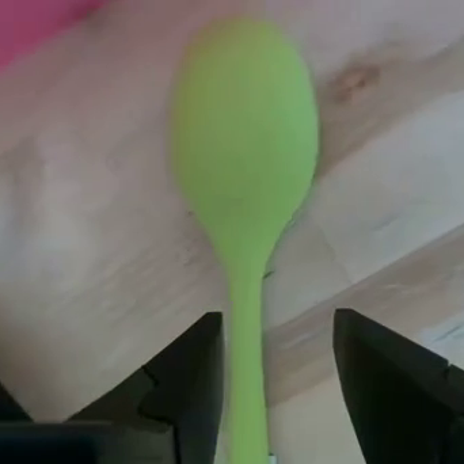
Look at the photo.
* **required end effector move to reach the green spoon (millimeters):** left by 7; up by 49; forward by 35
